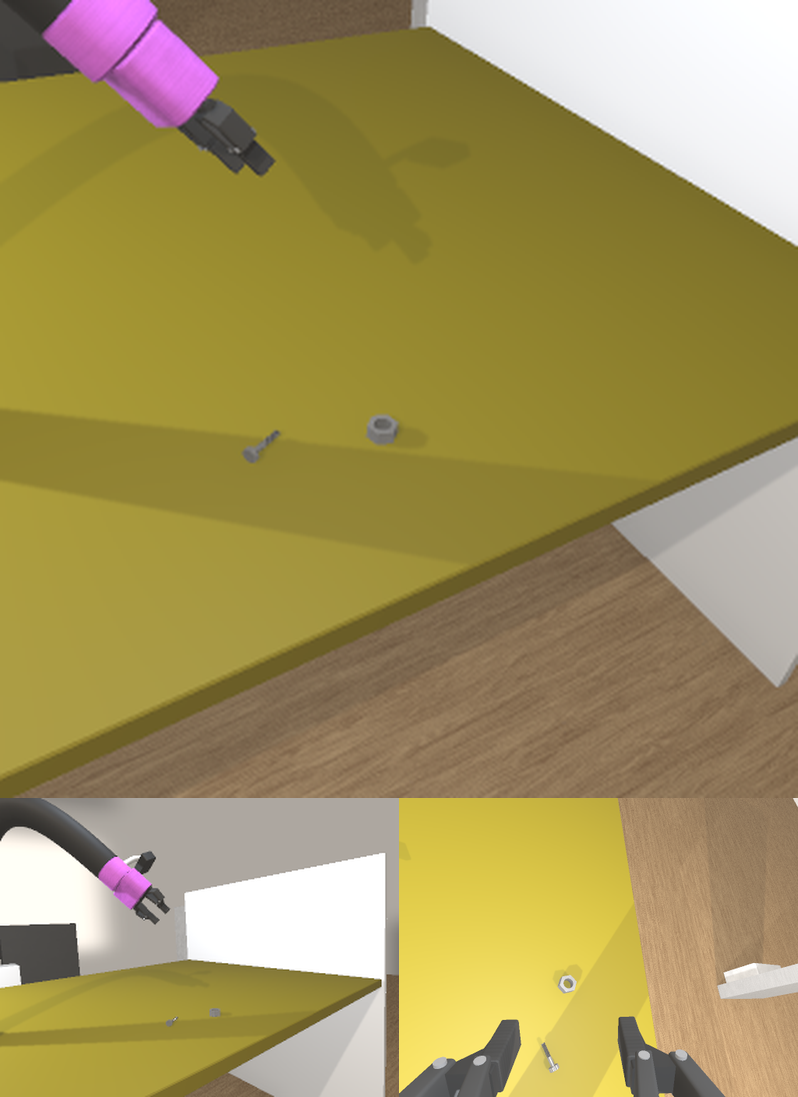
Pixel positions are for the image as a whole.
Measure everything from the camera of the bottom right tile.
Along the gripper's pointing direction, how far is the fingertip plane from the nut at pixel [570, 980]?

0.257 m.

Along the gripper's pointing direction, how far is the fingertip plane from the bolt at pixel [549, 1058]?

0.172 m.

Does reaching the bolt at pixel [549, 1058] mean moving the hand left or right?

Left.

